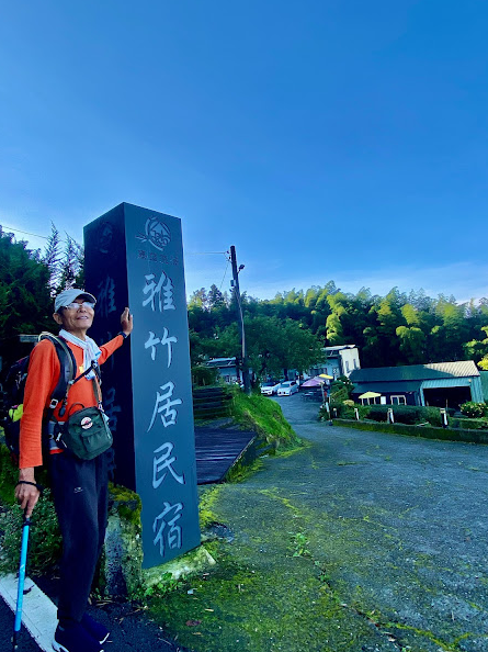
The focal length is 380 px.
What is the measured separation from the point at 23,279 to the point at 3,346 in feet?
6.79

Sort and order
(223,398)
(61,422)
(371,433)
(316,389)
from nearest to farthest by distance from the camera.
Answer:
(61,422) → (223,398) → (371,433) → (316,389)

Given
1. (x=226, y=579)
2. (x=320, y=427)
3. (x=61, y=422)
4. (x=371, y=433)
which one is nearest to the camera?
(x=61, y=422)

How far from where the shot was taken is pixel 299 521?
340 centimetres

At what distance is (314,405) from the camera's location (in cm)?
3037

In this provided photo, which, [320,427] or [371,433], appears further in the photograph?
[320,427]

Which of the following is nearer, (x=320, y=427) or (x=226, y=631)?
(x=226, y=631)

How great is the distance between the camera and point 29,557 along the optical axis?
2.55m

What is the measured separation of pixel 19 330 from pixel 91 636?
10681 millimetres

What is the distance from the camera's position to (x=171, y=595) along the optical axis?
2248mm

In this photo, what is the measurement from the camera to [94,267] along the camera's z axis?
2.83 m

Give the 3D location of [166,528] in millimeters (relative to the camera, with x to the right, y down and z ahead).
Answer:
(-514, 1335, 2509)

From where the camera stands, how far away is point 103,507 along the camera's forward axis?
6.67 ft

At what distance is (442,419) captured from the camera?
1215cm

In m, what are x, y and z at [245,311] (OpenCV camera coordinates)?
(0.11, -1.44, 36.70)

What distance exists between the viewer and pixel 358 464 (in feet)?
21.1

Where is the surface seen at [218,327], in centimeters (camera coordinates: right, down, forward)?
(-239, 15, 3570)

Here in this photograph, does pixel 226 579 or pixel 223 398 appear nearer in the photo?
pixel 226 579

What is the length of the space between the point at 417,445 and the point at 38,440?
997 cm

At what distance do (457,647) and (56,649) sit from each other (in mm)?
1899

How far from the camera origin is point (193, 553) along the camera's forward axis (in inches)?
102

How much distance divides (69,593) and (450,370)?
33048mm

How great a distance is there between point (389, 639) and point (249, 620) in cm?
70
